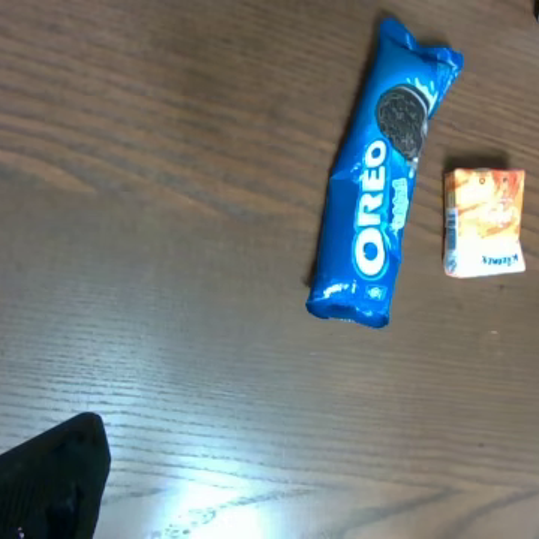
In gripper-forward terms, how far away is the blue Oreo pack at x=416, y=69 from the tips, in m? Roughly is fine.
Along the tool axis, the blue Oreo pack at x=416, y=69 sits beyond the tool tip by 0.27 meters.
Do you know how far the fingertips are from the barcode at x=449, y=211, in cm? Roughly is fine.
The straight-line distance between the gripper tips and the barcode at x=449, y=211 is 27 centimeters.
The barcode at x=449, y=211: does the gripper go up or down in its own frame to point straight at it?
In the end effector's frame, pointing straight at the barcode at x=449, y=211 requires the gripper to move down.
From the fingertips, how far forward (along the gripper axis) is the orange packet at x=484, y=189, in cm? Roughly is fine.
Along the gripper's pointing direction, the orange packet at x=484, y=189 lies ahead of the fingertips by 25 centimeters.
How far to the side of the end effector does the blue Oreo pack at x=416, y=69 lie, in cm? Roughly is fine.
Lining my fingers up with the blue Oreo pack at x=416, y=69 takes a sideways move of 5 centimeters to the right.
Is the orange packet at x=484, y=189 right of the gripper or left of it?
Relative to the end effector, the orange packet at x=484, y=189 falls on the right.
